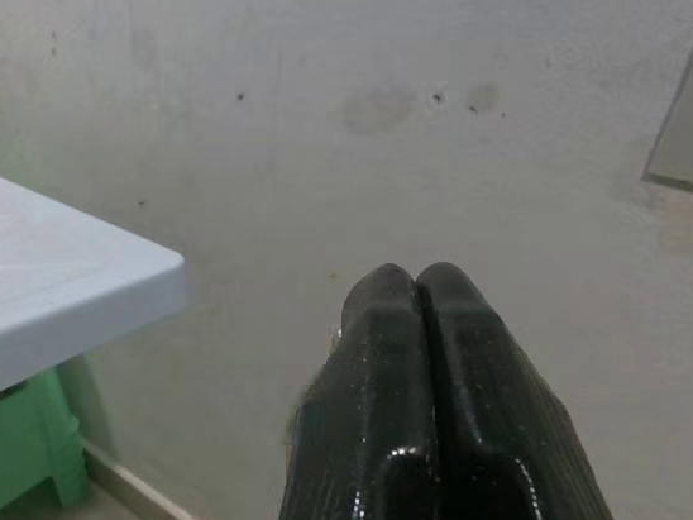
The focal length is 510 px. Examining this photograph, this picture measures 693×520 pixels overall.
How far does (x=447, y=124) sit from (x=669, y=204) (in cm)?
18.9

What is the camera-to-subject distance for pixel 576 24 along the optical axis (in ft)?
1.23

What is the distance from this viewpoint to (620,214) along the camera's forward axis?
396mm

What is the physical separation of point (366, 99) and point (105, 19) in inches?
16.04

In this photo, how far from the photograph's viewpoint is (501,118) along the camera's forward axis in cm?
42.6

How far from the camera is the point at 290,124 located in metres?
0.55

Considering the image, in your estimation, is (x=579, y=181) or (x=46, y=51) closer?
(x=579, y=181)

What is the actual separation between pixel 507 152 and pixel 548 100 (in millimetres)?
52

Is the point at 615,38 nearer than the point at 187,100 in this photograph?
Yes

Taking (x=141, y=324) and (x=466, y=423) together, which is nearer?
(x=466, y=423)

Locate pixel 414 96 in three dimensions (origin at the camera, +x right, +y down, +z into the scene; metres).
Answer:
(0.061, -0.149, 0.464)

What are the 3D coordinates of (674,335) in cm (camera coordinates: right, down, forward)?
(26.0, 6.0, 39.9)

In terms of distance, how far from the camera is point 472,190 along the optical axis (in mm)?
458

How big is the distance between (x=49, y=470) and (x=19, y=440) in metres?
0.10

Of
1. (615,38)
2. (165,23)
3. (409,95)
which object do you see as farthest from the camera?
(165,23)

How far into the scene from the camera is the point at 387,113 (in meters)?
0.48

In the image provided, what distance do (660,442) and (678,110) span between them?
0.895 feet

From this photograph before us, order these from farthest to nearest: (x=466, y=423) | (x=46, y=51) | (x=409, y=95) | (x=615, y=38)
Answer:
(x=46, y=51)
(x=409, y=95)
(x=615, y=38)
(x=466, y=423)

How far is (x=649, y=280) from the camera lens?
39.8 cm

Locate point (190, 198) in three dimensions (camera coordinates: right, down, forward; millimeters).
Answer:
(-204, -81, 677)

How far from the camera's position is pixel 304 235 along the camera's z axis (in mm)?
588

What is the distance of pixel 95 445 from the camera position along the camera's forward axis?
1.02 metres

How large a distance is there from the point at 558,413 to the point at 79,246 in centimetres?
41.1
